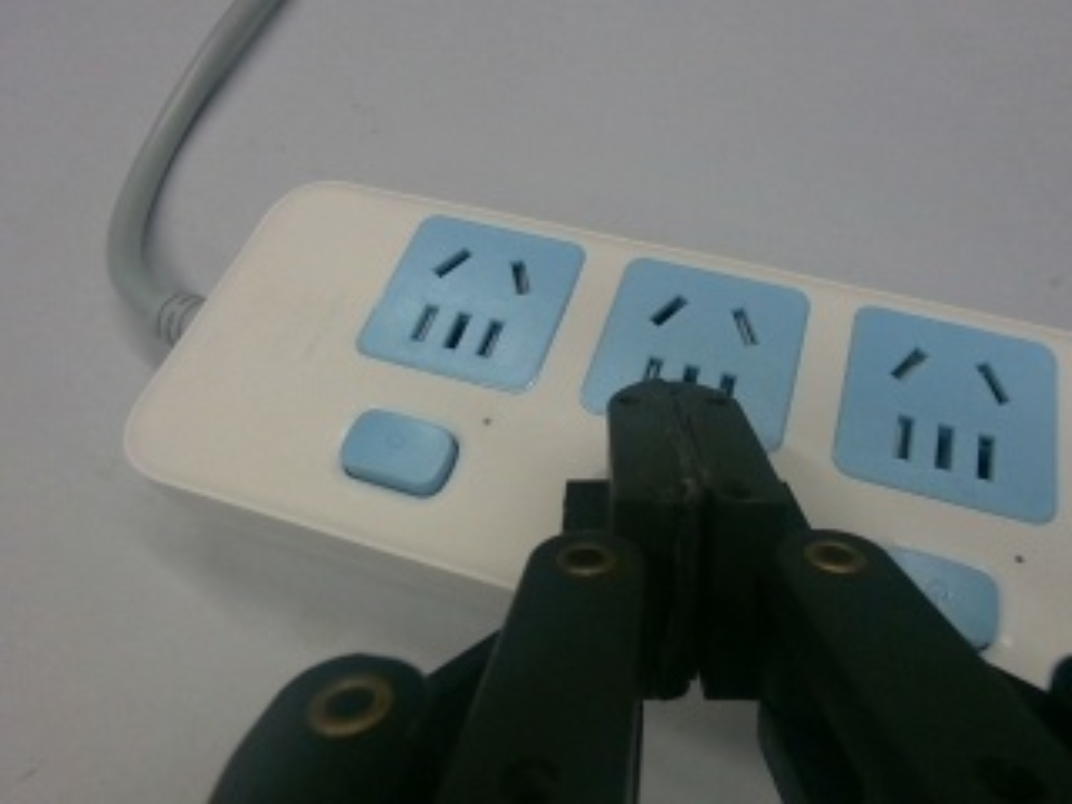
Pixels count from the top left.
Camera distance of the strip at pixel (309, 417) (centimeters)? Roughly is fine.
~12 cm
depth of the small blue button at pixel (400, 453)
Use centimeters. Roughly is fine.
~12 cm
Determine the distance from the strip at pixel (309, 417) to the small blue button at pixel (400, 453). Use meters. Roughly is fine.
~0.02 m
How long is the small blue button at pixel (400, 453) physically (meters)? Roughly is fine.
~0.02 m
